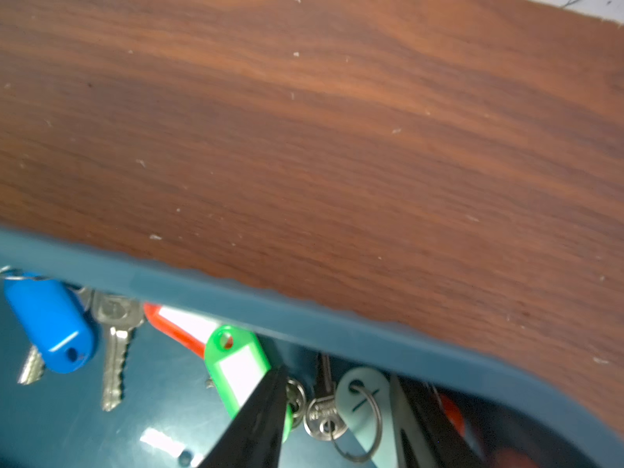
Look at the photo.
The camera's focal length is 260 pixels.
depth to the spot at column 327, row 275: 12 cm
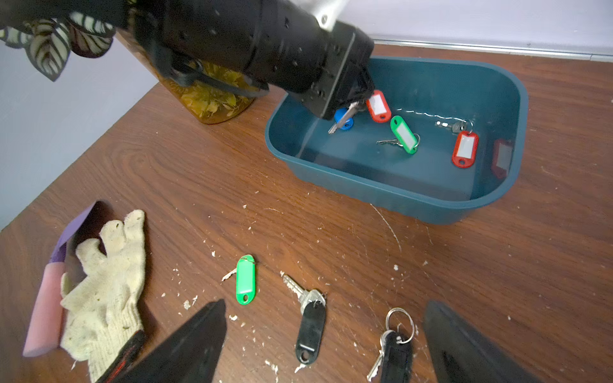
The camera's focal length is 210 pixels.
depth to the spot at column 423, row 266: 21 cm
